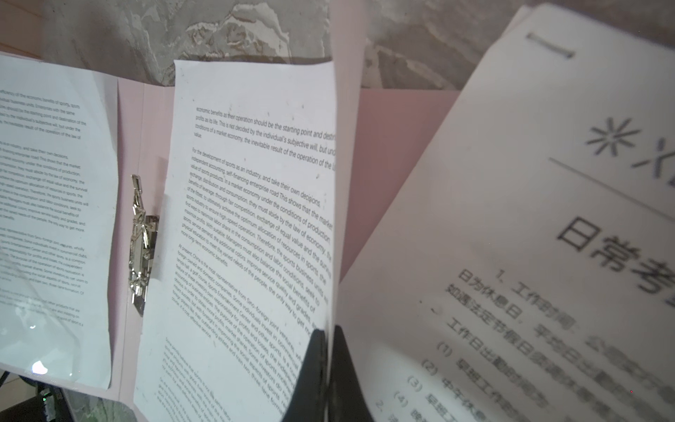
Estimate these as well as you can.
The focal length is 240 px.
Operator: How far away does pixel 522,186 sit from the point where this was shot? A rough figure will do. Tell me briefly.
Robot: The camera sees pixel 522,186 at a depth of 8 centimetres.
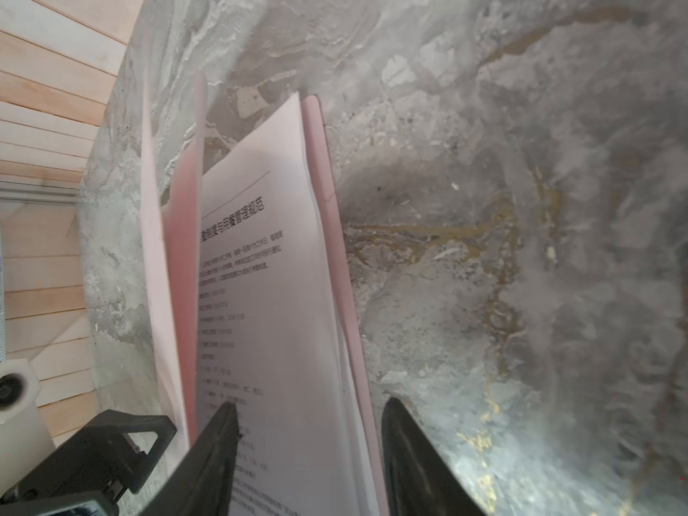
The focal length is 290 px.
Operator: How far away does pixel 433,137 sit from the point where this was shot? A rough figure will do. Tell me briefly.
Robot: The camera sees pixel 433,137 at a depth of 12 centimetres.
